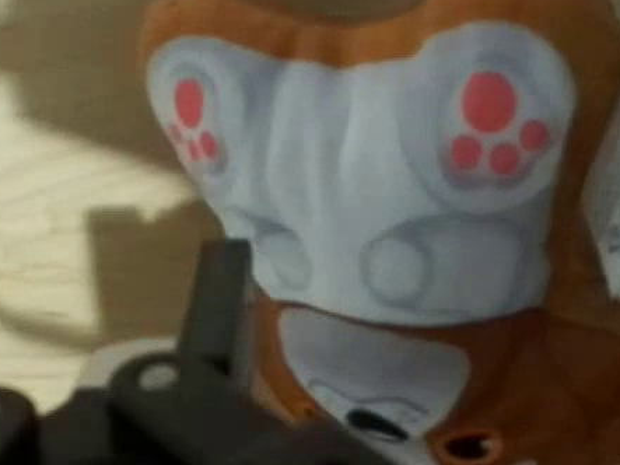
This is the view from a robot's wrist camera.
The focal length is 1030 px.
Please tell me the depth of point (66, 290) as seen from the camera. [millimetres] -> 280 mm.
Is it point (375, 349) or point (100, 244) that's closer to the camera? -> Point (375, 349).
Which lies at a shorter distance from the camera: point (140, 297) or point (575, 34)? -> Point (575, 34).
Say the depth of point (293, 243). [millimetres] -> 196 mm.
How far back from the lens is point (619, 143), in millimetres? -> 175 mm.
How far would I have to move to get from point (575, 34) to point (619, 143) in a straight line, in millimetres? -> 23 mm.
Could you work out the distance between point (100, 244) and point (140, 297), in millimetres? -> 19 mm.
